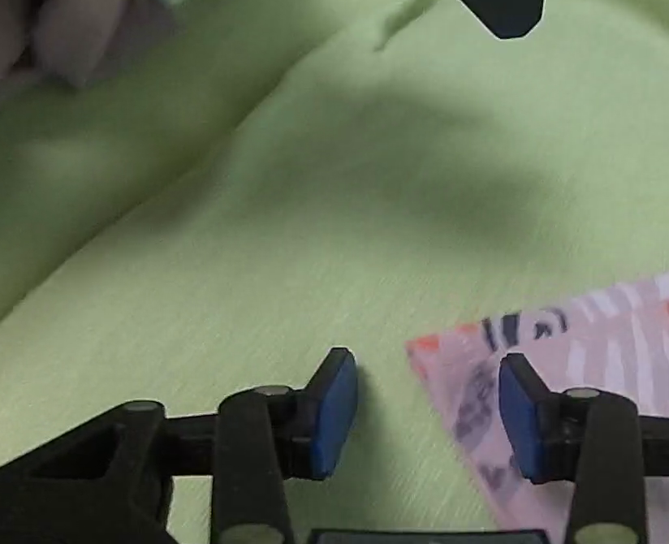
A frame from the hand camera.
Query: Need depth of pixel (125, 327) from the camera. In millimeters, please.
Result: 197
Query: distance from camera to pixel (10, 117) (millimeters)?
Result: 235
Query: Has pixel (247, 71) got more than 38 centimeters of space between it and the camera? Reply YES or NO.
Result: NO
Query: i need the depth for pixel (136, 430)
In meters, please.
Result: 0.088
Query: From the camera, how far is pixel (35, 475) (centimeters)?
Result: 7.5
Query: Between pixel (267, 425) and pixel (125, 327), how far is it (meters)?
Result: 0.121
